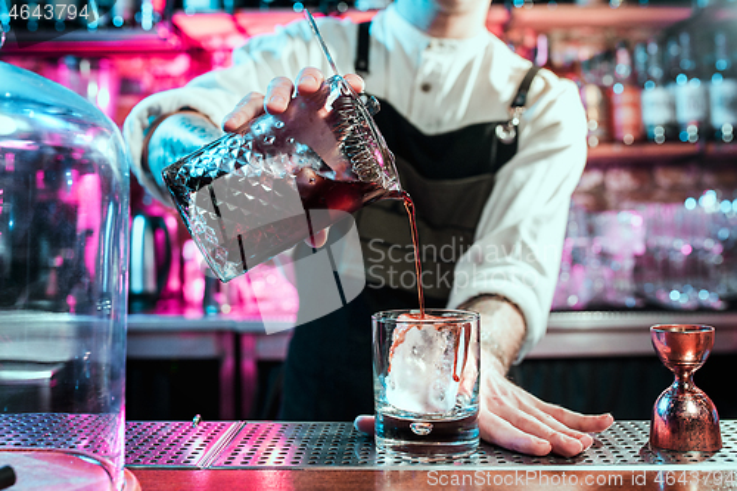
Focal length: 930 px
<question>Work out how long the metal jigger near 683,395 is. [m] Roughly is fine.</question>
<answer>Around 0.10 metres.</answer>
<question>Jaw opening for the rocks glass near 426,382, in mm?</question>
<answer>Around 76 millimetres.</answer>
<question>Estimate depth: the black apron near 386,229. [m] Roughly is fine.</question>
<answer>Around 1.31 metres.</answer>
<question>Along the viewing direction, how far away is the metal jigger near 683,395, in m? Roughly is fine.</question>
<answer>Around 0.71 metres.</answer>
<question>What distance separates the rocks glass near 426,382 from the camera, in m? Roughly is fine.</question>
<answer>Around 0.67 metres.</answer>
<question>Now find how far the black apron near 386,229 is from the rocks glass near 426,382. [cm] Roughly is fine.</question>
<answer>Around 65 centimetres.</answer>
